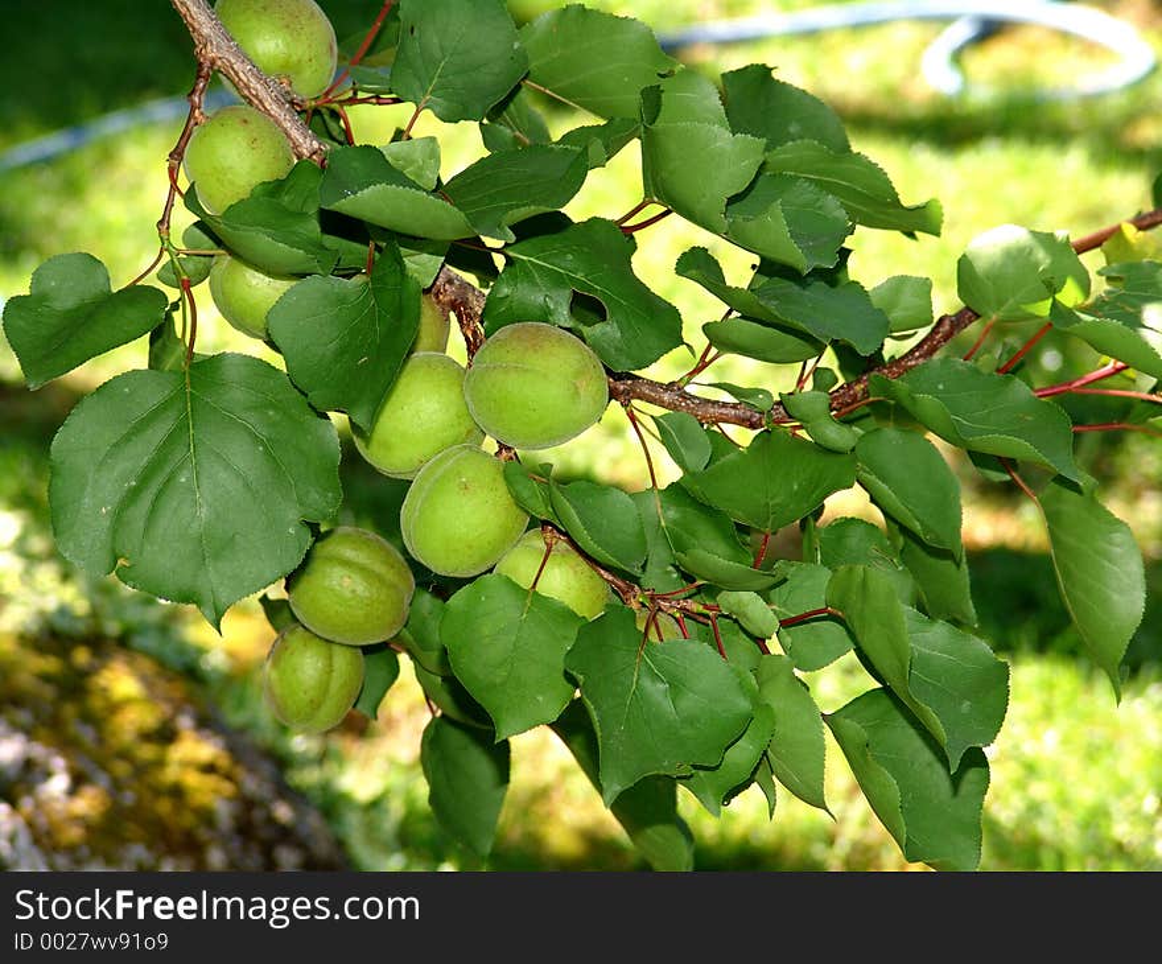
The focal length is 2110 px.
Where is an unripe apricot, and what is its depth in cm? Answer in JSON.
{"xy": [535, 386], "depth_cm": 53.8}
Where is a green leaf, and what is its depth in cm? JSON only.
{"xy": [194, 481], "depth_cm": 53.8}
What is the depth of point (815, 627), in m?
0.564
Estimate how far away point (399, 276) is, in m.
0.532
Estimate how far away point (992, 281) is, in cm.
60.4
